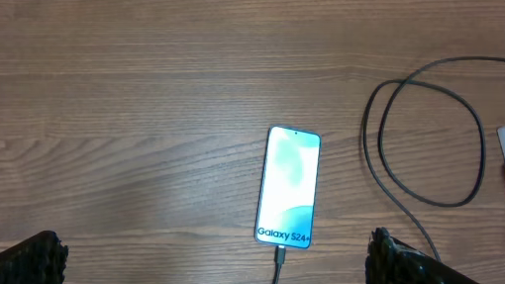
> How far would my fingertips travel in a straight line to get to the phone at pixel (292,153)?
roughly 36.5 cm
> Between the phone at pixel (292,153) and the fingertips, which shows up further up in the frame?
the phone at pixel (292,153)
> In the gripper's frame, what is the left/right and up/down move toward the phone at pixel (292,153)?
10.1 cm to the right / 14.6 cm down
